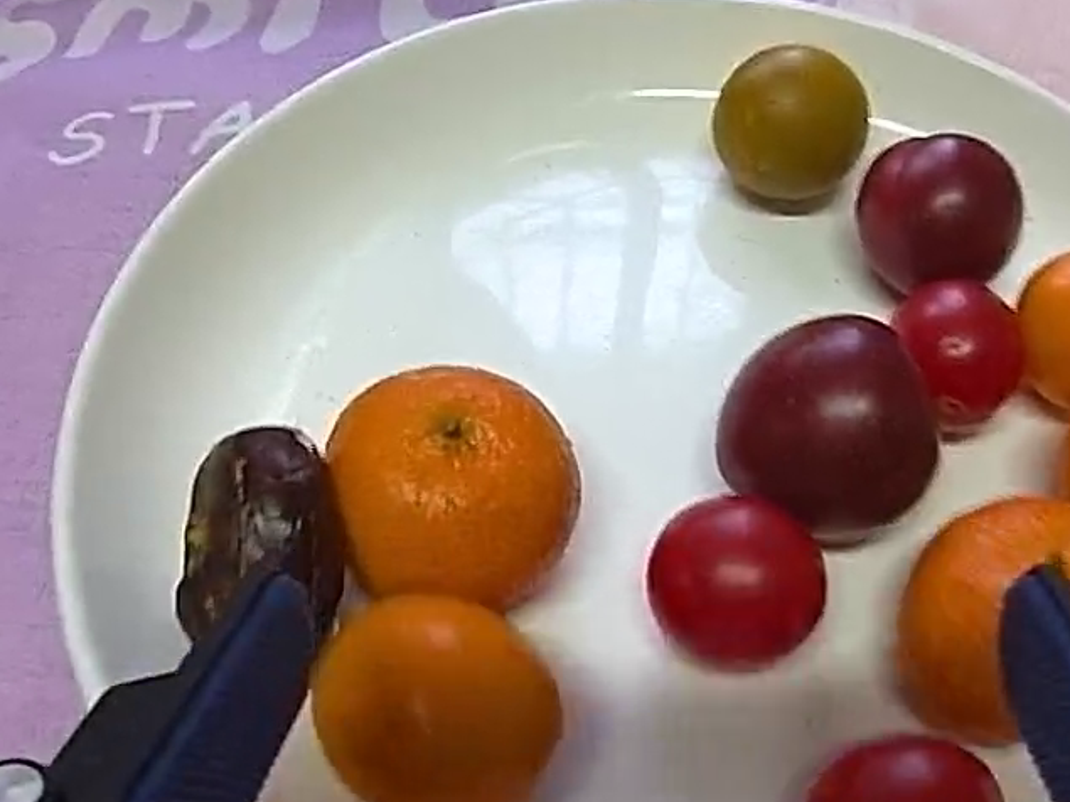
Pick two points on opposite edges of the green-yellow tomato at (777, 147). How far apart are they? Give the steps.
Real size ≈ 4.2 cm
Opposite edges: (751, 201), (827, 49)
Size in the image = sqrt((827 - 751)^2 + (201 - 49)^2) = 170 px
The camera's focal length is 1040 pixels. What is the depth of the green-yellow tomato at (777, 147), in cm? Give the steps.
Depth = focal length * real size / size in the image = 1040 * 4.2 / 170 = 25.7 cm
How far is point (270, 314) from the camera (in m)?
0.221
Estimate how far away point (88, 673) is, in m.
0.142
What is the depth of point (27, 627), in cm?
17.9
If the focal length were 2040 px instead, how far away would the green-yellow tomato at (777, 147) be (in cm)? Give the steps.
Depth = focal length * real size / size in the image = 2040 * 4.2 / 170 = 50.4 cm
